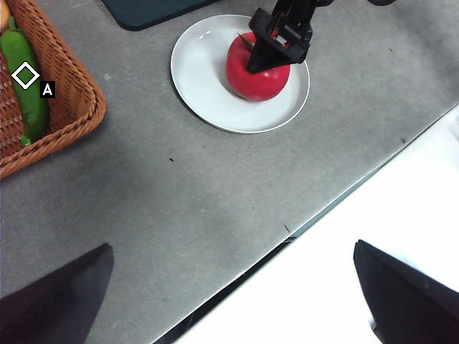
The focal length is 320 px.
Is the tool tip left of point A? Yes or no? No
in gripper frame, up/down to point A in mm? Up by 46 mm
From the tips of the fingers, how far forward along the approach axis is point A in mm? 260 mm
